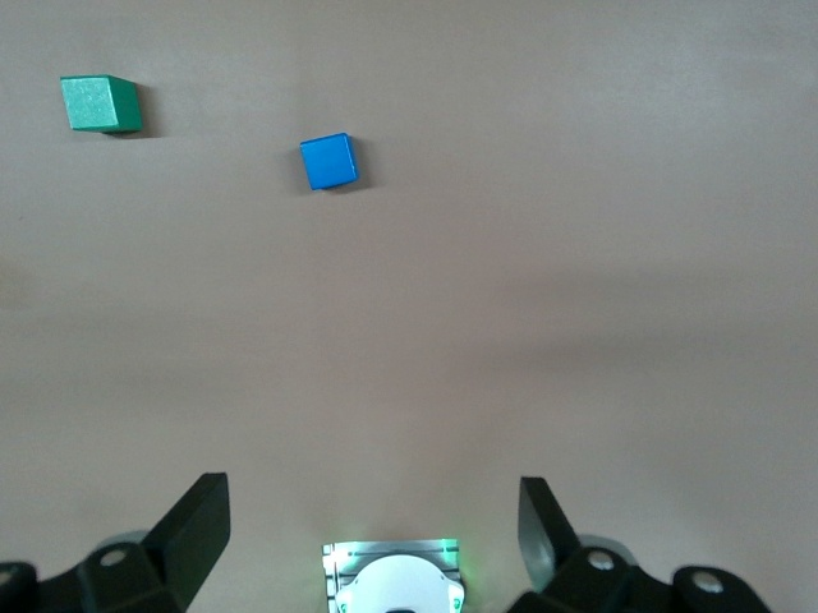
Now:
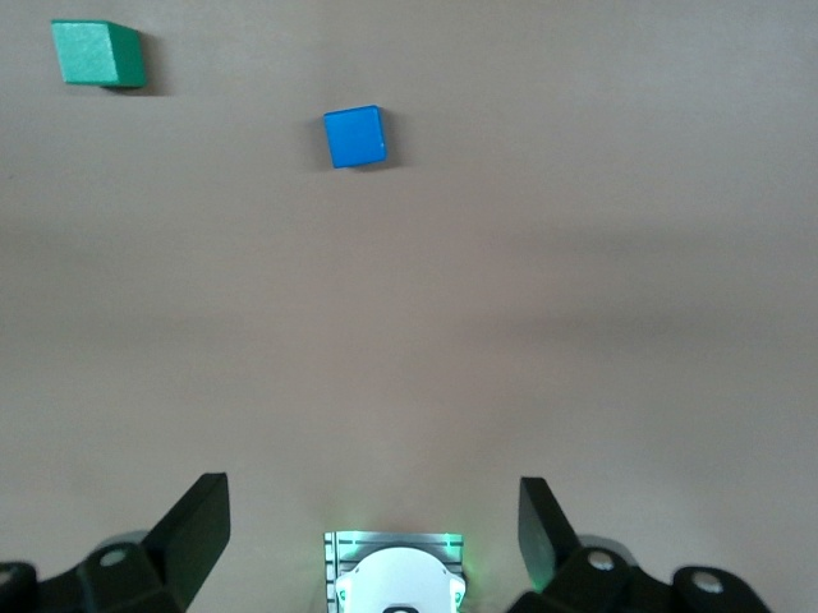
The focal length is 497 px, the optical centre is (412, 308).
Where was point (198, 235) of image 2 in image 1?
[192, 260]
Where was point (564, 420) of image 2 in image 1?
[544, 417]
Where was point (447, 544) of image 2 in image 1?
[444, 550]
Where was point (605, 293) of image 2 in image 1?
[569, 291]
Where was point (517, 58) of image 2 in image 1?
[468, 86]
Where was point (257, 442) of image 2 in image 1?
[254, 456]
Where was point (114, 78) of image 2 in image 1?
[115, 123]
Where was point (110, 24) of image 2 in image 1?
[111, 78]
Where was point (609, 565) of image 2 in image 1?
on the gripper
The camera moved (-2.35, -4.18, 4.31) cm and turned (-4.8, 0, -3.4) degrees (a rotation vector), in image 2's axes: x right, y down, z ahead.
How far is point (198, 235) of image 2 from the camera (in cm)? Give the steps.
Same point in image 1: (192, 260)
Lens distortion: small
Corrected for the turn = (192, 260) rotated by (4.8, 0, 3.4) degrees = (194, 204)
Shift in y = 204 - 235 = -31 px
Pixels from centre = 204 - 308 = -104 px
Depth = (focal length * move down - pixels from centre * move ahead) / shift = (497 * (-4.18) - (-104) * 4.31) / (-31) = (-2077.46 - (-448.24)) / (-31) = -1629.22 / (-31) = 52.6 cm
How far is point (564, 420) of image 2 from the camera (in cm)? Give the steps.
Same point in image 1: (544, 417)
Lens distortion: small
Corrected for the turn = (544, 417) rotated by (4.8, 0, 3.4) degrees = (537, 382)
Shift in y = 382 - 420 = -38 px
Pixels from centre = 382 - 308 = 74 px
Depth = (focal length * move down - pixels from centre * move ahead) / shift = (497 * (-4.18) - 74 * 4.31) / (-38) = (-2077.46 - 318.94) / (-38) = -2396.4 / (-38) = 63.1 cm
